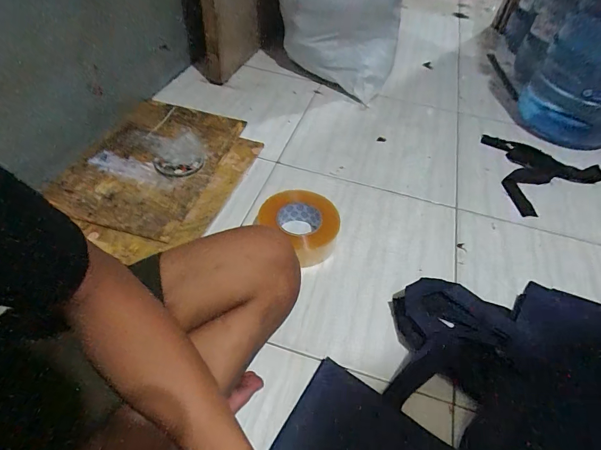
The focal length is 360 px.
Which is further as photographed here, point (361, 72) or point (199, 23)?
point (361, 72)

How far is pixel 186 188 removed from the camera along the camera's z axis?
71.3 centimetres

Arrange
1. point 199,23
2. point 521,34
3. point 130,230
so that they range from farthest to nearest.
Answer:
point 521,34 > point 199,23 > point 130,230

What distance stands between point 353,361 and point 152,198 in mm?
477

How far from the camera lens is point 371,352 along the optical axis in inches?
21.00

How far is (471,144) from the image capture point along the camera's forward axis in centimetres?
92.7

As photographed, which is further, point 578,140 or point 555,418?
point 578,140

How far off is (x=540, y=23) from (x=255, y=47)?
93.0 centimetres

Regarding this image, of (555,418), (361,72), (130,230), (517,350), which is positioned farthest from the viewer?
(361,72)

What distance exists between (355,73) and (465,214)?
57.8cm

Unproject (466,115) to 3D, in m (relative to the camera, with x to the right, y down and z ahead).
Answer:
(0.473, -0.311, 1.017)

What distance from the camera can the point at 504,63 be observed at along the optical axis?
1295 mm

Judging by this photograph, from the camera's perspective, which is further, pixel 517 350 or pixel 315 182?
pixel 315 182

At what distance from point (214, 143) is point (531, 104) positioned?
0.902m

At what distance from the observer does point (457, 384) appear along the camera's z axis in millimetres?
511

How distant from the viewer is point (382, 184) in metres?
0.815

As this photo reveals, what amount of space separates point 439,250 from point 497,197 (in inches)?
10.40

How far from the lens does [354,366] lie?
0.517 metres

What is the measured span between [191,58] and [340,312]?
840 millimetres

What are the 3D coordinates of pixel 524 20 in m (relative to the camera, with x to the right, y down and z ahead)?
(0.793, -0.723, 1.264)

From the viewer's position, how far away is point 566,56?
888 mm

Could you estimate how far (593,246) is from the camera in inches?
28.43

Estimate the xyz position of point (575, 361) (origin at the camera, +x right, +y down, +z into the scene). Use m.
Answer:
(0.414, 0.205, 0.538)
